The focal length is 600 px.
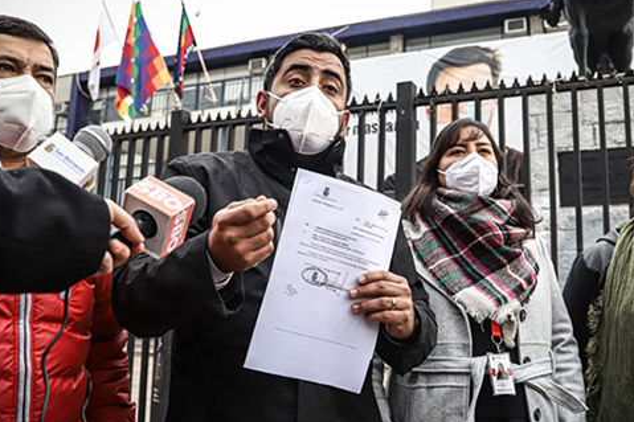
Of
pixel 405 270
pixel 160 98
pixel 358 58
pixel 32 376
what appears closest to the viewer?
pixel 32 376

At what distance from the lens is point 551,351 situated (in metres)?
2.19

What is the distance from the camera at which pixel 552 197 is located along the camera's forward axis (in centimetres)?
417

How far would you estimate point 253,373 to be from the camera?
1.50 meters

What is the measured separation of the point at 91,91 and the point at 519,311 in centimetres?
672

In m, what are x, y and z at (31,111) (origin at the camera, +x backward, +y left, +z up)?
(-1.58, 0.73, 0.26)

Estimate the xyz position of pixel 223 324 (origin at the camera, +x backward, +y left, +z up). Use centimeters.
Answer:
(-153, 23, -29)

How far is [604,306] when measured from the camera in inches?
98.5

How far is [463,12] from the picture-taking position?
577 inches

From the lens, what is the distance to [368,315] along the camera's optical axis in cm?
159

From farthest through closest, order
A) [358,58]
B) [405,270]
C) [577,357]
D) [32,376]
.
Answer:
[358,58] > [577,357] > [405,270] > [32,376]

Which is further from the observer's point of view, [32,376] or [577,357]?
[577,357]

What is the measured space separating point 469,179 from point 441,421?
3.11ft

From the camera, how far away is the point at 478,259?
2.21 m

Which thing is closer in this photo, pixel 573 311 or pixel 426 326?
pixel 426 326

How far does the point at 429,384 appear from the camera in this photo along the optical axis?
2.04 meters

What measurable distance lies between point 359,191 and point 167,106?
15019 mm

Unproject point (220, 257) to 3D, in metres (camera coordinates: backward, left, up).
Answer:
(-1.24, 0.20, -0.09)

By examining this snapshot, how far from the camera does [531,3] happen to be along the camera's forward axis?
13.7 m

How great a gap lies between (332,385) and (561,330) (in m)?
1.18

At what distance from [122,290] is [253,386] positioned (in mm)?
392

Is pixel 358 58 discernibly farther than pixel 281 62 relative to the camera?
Yes

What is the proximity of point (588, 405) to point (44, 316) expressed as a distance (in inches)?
81.7
